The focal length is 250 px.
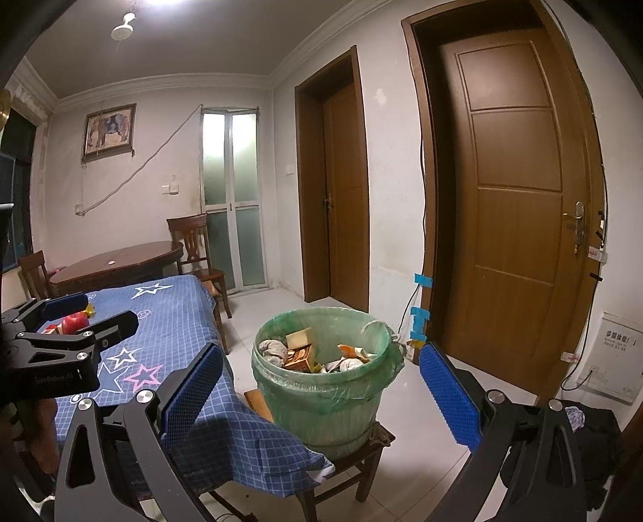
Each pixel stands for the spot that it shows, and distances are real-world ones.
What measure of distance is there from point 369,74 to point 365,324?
1.545 metres

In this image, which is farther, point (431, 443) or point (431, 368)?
point (431, 443)

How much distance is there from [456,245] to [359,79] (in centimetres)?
123.3

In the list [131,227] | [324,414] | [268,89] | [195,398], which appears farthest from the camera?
[268,89]

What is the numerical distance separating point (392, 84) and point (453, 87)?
0.349 m

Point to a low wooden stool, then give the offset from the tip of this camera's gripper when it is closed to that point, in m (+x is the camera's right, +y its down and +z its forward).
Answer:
(363, 452), offset (0.079, 0.316, 0.259)

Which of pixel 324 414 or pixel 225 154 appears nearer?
pixel 324 414

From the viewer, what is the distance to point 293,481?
0.683ft

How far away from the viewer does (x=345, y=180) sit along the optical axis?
194.9cm

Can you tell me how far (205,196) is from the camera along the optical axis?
2.228 metres

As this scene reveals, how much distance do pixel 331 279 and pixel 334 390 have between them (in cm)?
211.3

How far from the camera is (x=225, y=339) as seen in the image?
1721 mm

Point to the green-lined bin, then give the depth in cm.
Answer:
(321,397), 29.2 cm

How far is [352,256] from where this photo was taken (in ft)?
6.761

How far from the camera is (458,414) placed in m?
0.074

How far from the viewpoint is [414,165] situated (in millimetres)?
1116

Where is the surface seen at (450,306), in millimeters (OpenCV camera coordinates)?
(736, 190, 1281)

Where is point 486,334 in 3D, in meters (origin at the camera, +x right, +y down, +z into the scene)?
(0.887, 0.330, 1.093)

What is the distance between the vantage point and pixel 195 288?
2.010 feet
